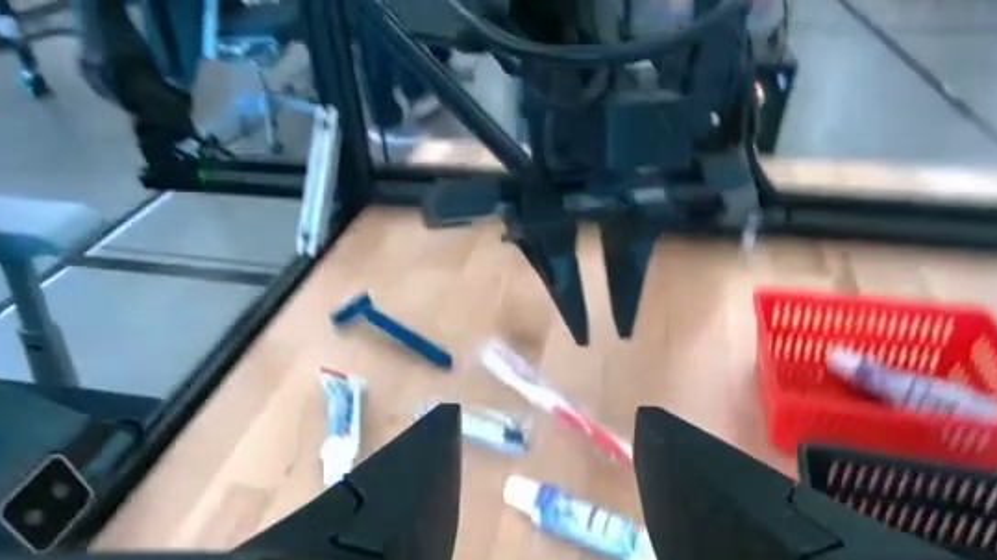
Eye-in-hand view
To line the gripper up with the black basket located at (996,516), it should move 25.1 centimetres right and 14.6 centimetres down.
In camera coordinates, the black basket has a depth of 31.2 centimetres.
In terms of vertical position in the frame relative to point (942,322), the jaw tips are further down.
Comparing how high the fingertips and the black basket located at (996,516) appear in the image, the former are higher.
